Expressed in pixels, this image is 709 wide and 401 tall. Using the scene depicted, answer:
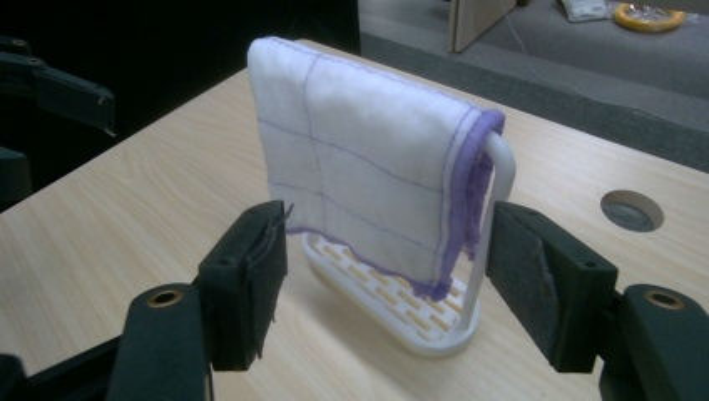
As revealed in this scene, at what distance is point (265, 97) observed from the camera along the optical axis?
0.200 metres

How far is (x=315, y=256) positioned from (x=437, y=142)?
19.4cm

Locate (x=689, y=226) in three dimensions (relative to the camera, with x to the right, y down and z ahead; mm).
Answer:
(290, 22, 312)

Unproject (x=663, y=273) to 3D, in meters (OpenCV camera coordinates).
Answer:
(0.247, 0.058, 0.288)

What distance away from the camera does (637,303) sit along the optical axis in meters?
0.062

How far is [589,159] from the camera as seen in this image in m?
0.374

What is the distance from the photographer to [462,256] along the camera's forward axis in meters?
0.320

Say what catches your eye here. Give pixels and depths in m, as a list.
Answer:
- cloth (360, 176): 0.186 m

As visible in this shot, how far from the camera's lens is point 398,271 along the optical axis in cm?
22.2

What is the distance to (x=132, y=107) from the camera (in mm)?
1065

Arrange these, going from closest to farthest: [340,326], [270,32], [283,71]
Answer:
[283,71]
[340,326]
[270,32]

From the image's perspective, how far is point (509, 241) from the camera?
0.285 ft

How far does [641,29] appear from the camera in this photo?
1.609 metres

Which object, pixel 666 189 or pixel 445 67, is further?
pixel 445 67

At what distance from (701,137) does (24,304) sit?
1701 mm

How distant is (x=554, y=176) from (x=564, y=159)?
28 mm

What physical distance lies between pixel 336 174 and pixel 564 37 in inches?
74.99

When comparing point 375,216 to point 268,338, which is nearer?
point 375,216
